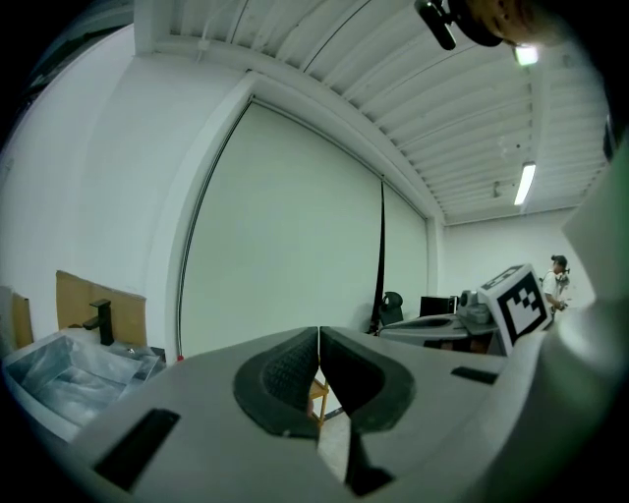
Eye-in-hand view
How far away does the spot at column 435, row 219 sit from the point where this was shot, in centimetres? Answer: About 278.2 centimetres.
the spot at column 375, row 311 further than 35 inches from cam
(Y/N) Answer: Y.
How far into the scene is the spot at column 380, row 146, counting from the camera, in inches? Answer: About 60.5 inches.
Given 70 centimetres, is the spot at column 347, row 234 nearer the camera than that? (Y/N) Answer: N.
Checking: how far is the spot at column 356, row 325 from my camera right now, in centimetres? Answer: About 137.9 centimetres.
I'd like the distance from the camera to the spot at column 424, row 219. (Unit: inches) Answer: About 112.0 inches.
